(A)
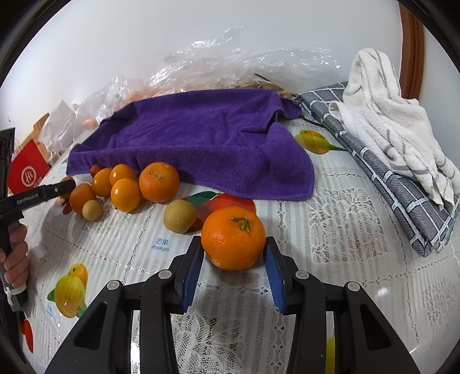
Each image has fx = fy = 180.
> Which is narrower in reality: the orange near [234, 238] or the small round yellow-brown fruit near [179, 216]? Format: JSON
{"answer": "small round yellow-brown fruit"}
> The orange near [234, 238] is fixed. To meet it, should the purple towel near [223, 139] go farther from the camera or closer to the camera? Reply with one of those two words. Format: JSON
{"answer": "closer"}
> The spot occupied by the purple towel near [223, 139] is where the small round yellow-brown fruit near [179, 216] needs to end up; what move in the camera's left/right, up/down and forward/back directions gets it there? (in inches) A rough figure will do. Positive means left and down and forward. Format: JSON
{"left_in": -1, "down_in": -3, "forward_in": 3}
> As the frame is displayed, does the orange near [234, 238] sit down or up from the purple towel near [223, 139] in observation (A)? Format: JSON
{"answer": "down"}
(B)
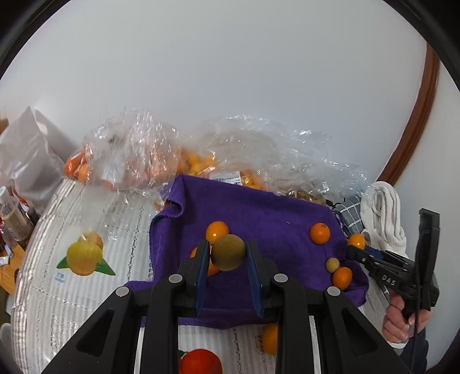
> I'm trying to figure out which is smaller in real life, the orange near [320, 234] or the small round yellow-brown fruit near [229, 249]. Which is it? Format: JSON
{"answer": "small round yellow-brown fruit"}
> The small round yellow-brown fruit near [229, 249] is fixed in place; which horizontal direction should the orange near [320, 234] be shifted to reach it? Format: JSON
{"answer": "left"}
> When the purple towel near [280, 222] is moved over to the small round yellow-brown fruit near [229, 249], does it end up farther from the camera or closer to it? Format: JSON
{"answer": "closer"}
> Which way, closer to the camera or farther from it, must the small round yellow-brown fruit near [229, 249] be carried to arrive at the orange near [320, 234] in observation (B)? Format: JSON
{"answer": "farther"}
